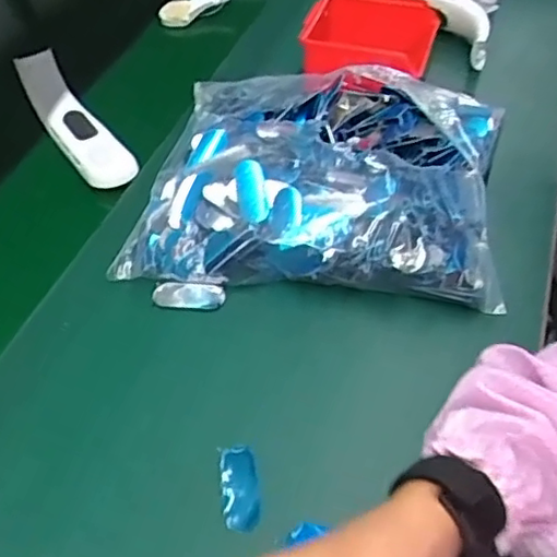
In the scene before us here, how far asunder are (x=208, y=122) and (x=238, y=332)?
0.21 m

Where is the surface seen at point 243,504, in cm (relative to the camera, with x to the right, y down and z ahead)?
(-2.3, 14.6, 45.9)

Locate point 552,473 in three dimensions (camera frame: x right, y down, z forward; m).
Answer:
(0.147, 0.105, 0.386)

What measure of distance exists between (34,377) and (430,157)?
15.61 inches

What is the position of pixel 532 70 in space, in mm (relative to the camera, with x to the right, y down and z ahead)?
(283, -232, 783)

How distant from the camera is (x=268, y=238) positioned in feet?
1.82

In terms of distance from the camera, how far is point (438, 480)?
0.35 meters

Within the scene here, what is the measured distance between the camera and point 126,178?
2.197 feet

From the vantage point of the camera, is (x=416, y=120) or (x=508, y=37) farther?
(x=508, y=37)

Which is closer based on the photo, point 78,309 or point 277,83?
point 78,309

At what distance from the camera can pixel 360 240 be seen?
543 mm

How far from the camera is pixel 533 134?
0.76 meters

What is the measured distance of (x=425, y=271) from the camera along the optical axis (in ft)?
1.80

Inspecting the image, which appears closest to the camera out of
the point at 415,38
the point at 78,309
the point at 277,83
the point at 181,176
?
the point at 78,309

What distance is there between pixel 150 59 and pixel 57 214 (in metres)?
0.32

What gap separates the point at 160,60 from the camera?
2.963 ft

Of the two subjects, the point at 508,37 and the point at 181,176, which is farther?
the point at 508,37

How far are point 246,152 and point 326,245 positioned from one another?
13.1 cm

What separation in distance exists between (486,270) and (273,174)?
0.19m

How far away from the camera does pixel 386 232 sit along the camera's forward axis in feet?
1.78

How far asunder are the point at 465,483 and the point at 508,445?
1.67 inches

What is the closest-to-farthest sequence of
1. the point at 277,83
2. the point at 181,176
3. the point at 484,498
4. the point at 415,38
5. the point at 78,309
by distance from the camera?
the point at 484,498, the point at 78,309, the point at 181,176, the point at 277,83, the point at 415,38

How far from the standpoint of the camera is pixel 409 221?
54.8 centimetres
